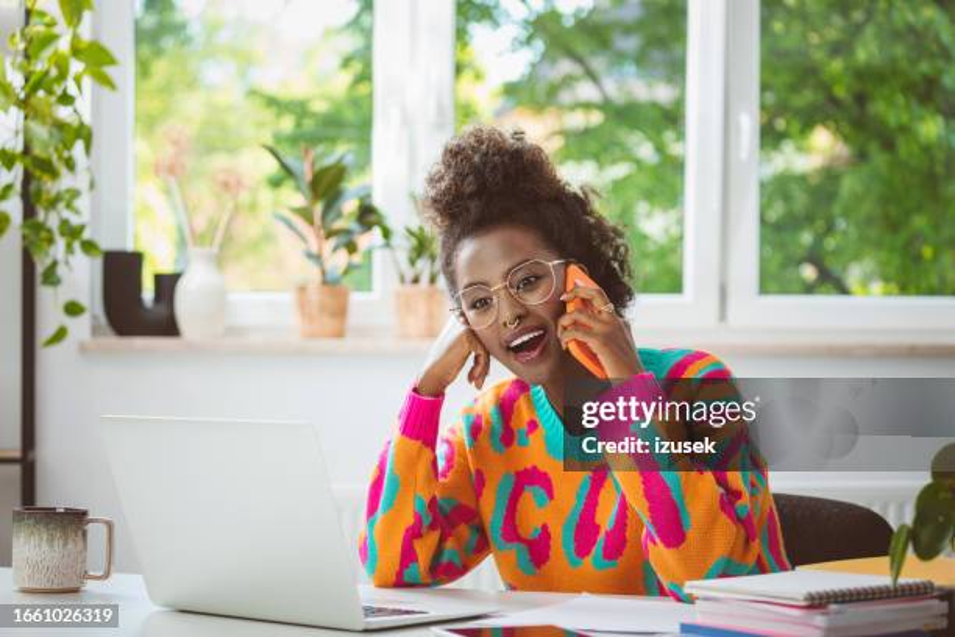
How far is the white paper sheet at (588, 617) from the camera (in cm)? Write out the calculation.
Edge pixels: (492, 618), (680, 627)
Physical span ~ 21.8 cm
Span in pixels = sqrt((680 - 492)**2 + (627 - 618)**2) = 188 px
Focal length ~ 2310 px
Distance = focal length * physical span / span in pixels = 2310 * 21.8 / 188 = 267.9 cm
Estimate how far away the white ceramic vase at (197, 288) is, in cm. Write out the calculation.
Edge pixels: (199, 246), (199, 340)
Physical span ~ 16.8 cm
Span in pixels = 340 - 246 = 94 px
Distance = focal length * physical span / span in pixels = 2310 * 16.8 / 94 = 412.9 cm
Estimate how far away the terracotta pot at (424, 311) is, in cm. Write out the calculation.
Edge pixels: (421, 284), (421, 339)
Physical span ~ 9.9 cm
Span in pixels = 339 - 284 = 55 px
Distance = focal length * physical span / span in pixels = 2310 * 9.9 / 55 = 415.8 cm
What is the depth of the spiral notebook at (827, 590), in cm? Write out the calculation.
Edge pixels: (684, 589), (939, 589)
Physical span ~ 26.9 cm
Span in pixels = 939 - 684 = 255 px
Distance = focal length * physical span / span in pixels = 2310 * 26.9 / 255 = 243.7 cm
